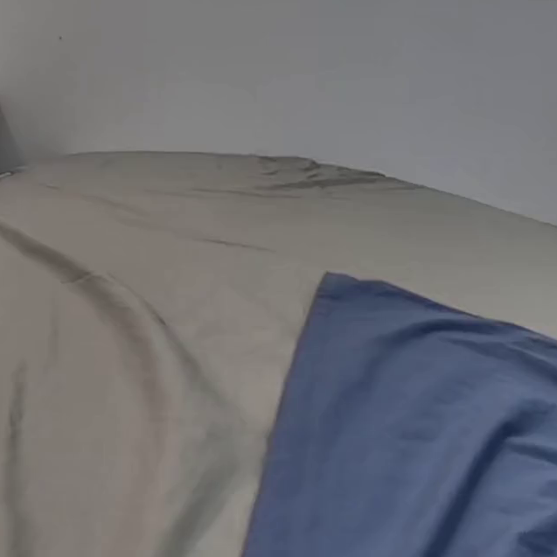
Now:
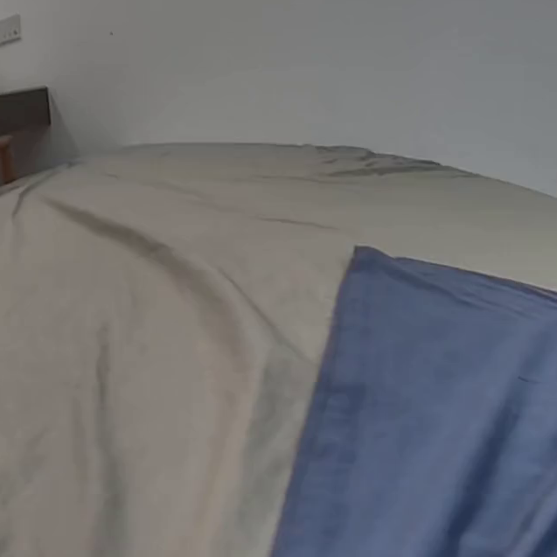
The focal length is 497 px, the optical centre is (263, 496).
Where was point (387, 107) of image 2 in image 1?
[334, 118]
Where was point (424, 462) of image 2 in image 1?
[339, 516]
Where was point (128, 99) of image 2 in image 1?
[75, 106]
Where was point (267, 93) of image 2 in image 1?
[213, 103]
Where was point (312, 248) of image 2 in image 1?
[243, 272]
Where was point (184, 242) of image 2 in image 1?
[114, 266]
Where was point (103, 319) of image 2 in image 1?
[23, 356]
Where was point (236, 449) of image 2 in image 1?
[145, 506]
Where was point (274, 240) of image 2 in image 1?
[205, 263]
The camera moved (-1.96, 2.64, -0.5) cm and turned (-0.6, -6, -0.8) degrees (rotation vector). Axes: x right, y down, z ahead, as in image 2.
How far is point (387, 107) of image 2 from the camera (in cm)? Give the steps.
Same point in image 1: (334, 118)
Lens distortion: too large to triangulate
Depth ~ 103.5 cm
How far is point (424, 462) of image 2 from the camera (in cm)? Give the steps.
Same point in image 1: (339, 516)
Lens distortion: small
Without the rotation = (339, 516) rotated by (0.6, 6, 0.8) degrees = (393, 513)
Shift in y = 513 - 462 = 51 px
Pixels from centre = 513 - 496 = 17 px
Depth = (focal length * move down - pixels from centre * move ahead) / shift = (497 * 2.64 - 17 * (-0.5)) / 51 = (1312.08 - (-8.5)) / 51 = 1320.58 / 51 = 25.9 cm
